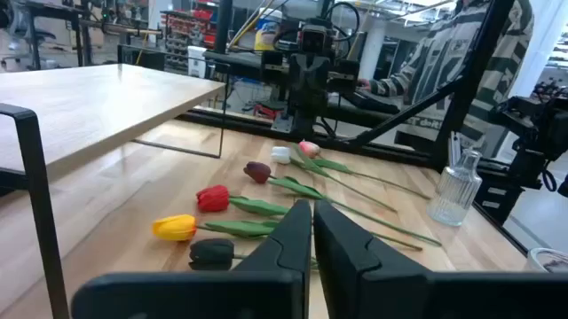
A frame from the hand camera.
**closer one? the point at [82, 109] / the point at [304, 242]**
the point at [304, 242]

**closer one? the point at [379, 227] / the point at [402, 265]**
the point at [402, 265]

**closer one? the point at [92, 96] / the point at [338, 245]**
the point at [338, 245]

**Distance of the point at [222, 177] from the lens?**
~507 mm

**Estimate how far the point at [82, 109] lies from the point at [338, 245] in the physical scene.**
~290 mm

